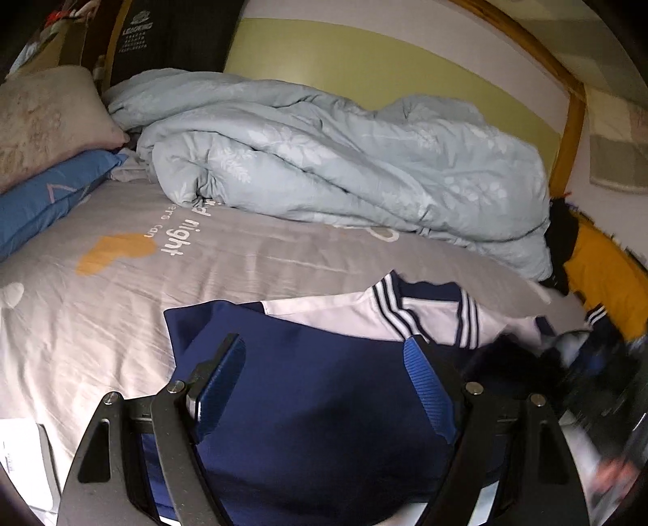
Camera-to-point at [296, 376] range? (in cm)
~20.2cm

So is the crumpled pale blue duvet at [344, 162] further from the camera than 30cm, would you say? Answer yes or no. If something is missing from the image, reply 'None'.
yes

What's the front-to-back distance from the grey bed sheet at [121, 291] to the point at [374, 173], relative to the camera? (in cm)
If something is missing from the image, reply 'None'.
~20.2cm

